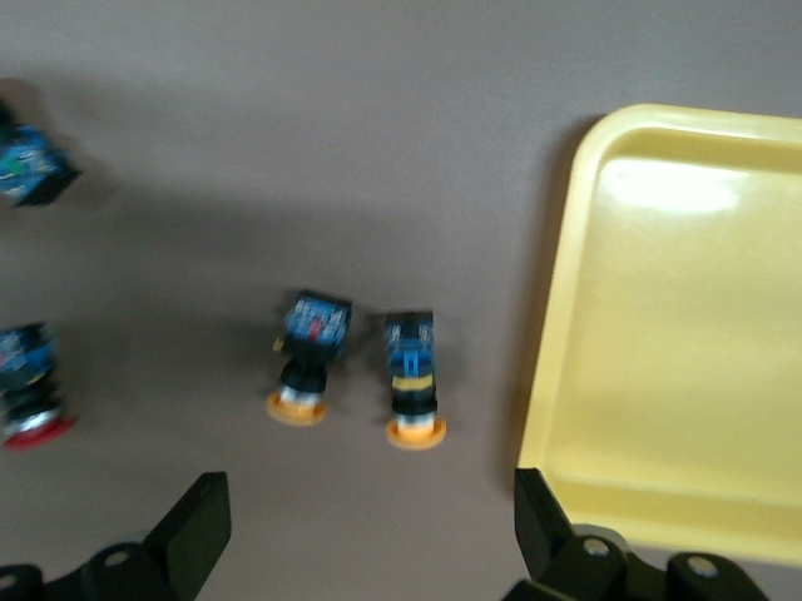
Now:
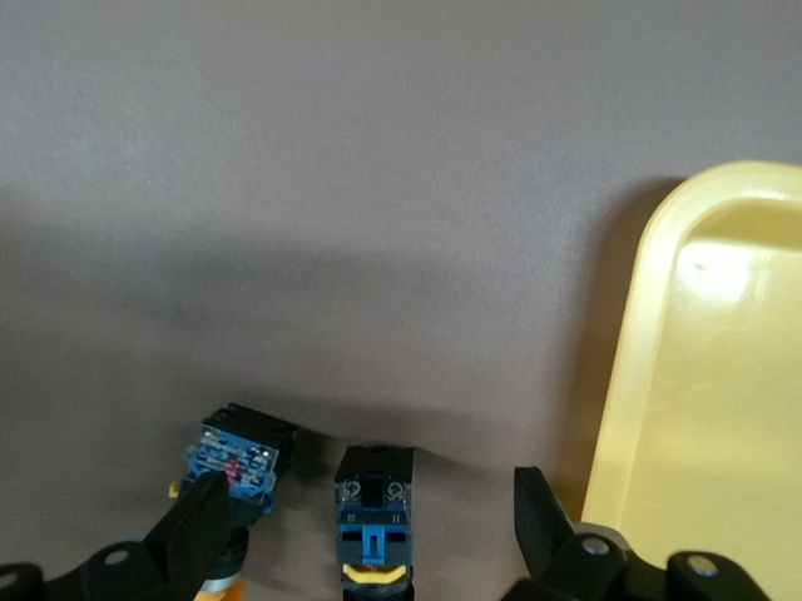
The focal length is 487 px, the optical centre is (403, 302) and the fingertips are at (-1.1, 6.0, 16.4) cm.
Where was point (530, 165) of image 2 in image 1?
[504, 111]
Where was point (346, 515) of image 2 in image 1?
[392, 348]
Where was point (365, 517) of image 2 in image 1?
[405, 349]
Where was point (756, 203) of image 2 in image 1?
[649, 131]
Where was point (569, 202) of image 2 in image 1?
[531, 135]
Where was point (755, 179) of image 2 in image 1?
[647, 115]
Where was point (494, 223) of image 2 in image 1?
[481, 153]
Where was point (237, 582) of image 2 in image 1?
[321, 403]
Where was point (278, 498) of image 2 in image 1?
[343, 351]
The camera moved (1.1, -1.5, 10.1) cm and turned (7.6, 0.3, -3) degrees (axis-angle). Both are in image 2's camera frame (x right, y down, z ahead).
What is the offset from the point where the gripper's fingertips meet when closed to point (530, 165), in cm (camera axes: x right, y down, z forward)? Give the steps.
Same point in image 1: (504, 111)
Lens distortion: small
Without the rotation = (504, 111) rotated by (-7.6, -0.3, 3) degrees = (505, 188)
Shift in x = 505 - 530 = -25 px
Pixels from centre = 505 - 403 = 102 px
Depth = (focal length * move right - pixels from centre * move ahead) / shift = (487 * 1.1 - 102 * 10.1) / (-25) = (535.7 - 1030.2) / (-25) = -494.5 / (-25) = 19.8 cm
Right of the camera = (x - centre x) * depth / focal length = (530 - 403) * 19.8 / 487 = 5.2 cm
Down from the camera = (y - centre y) * depth / focal length = (165 - 302) * 19.8 / 487 = -5.6 cm
Offset = (right, down, depth) - fingertips = (5.2, -5.6, 19.8) - (-1.1, 6.0, 16.4) = (6.3, -11.6, 3.4) cm
Between the fingers? no
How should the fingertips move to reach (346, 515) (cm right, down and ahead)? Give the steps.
Same point in image 1: (392, 348)
Lens distortion: small
Without the rotation = (392, 348) rotated by (-7.6, -0.3, 3) degrees = (385, 414)
Shift in y = 414 - 515 = -101 px
Pixels from centre = 414 - 302 = 112 px
Depth = (focal length * move down - pixels from centre * move ahead) / shift = (487 * (-1.5) - 112 * 10.1) / (-101) = (-730.5 - 1131.2) / (-101) = -1861.7 / (-101) = 18.4 cm
Right of the camera = (x - centre x) * depth / focal length = (346 - 403) * 18.4 / 487 = -2.2 cm
Down from the camera = (y - centre y) * depth / focal length = (515 - 302) * 18.4 / 487 = 8.0 cm
Offset = (right, down, depth) - fingertips = (-2.2, 8.0, 18.4) - (-1.1, 6.0, 16.4) = (-1.1, 2.0, 2.0) cm
Between the fingers? no
